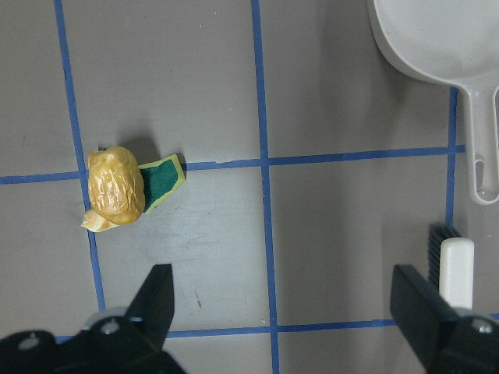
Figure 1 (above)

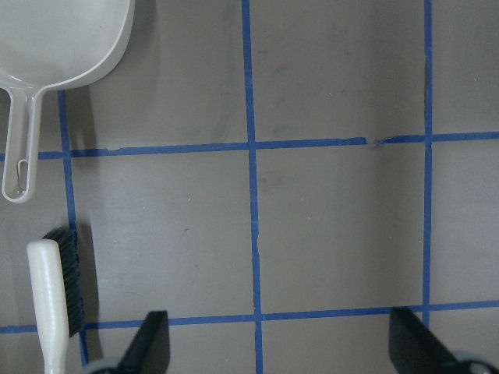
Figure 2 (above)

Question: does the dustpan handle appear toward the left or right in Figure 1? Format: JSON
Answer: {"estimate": "right"}

